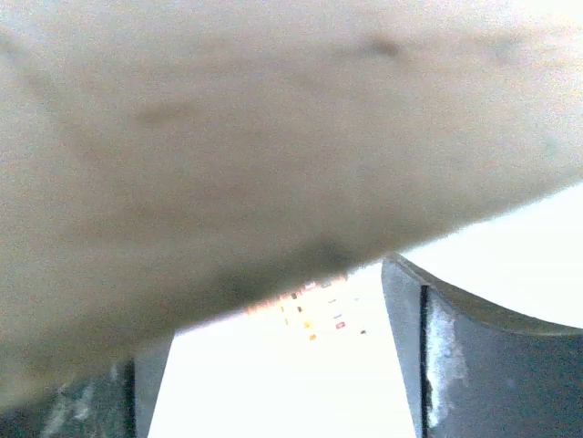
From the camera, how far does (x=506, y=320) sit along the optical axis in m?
0.078

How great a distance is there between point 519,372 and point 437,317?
0.111 feet

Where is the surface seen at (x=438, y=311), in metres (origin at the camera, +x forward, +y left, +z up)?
(0.097, -0.038, -0.026)

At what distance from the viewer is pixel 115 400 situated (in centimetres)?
8.8

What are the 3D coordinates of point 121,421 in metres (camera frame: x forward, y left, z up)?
(0.092, 0.046, -0.053)

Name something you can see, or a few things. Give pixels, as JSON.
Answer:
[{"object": "white printed roll", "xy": [273, 392]}, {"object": "shelf board", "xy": [228, 137]}]

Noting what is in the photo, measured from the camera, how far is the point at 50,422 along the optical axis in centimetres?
7.0

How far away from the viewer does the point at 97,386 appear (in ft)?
0.266

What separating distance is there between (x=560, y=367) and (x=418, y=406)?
0.219 ft

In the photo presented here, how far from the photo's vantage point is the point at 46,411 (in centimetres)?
6.9

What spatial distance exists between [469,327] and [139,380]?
0.295ft

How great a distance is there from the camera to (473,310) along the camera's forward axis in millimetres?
86

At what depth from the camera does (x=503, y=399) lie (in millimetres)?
69

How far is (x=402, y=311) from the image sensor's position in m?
0.126
